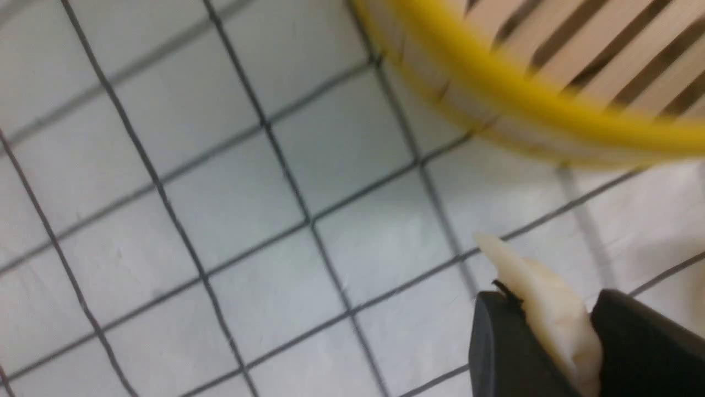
Operator: camera to the spot at <183, 74> distance pls
Answer in a sentence.
Robot: It's roughly 188 millimeters from the lens.
Operator: Calculate the distance from the spot at <520, 204> to the spot at <123, 324>. Tell me briefly.
Robot: roughly 166 millimeters
Operator: what depth is the spot at <79, 197> at
Tell me briefly.
Robot: Looks like 198 millimeters.
Operator: Please tell me the depth of the spot at <255, 371> as seen from the camera. Answer in a sentence.
Robot: That's 205 millimeters.
Operator: The spot at <255, 371> and the spot at <183, 74>: distance? Tell me briefly.
Robot: Around 121 millimeters.
Operator: Report the depth value at the spot at <123, 324>. Answer in a sentence.
Robot: I'd estimate 204 millimeters.
Operator: How far into the scene is the spot at <79, 152>, counting from the camera? Answer in a sentence.
Robot: I'd estimate 195 millimeters.
